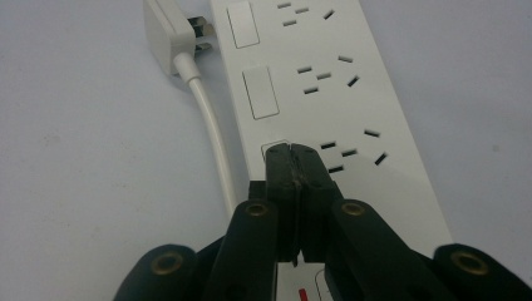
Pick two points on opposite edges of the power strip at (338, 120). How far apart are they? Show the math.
True size ~ 8.3 cm
Endpoints: (246, 157), (397, 98)
Size in pixels = sqrt((397 - 246)**2 + (157 - 98)**2) = 162 px
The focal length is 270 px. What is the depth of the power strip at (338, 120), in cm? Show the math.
Distance from the camera = focal length * true size / size in pixels = 270 * 8.3 / 162 = 13.8 cm
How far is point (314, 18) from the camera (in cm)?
15.5
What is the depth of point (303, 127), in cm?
13.9
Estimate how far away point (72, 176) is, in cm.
16.6
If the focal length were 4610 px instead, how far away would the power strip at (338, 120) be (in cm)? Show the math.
Distance from the camera = focal length * true size / size in pixels = 4610 * 8.3 / 162 = 236.2 cm
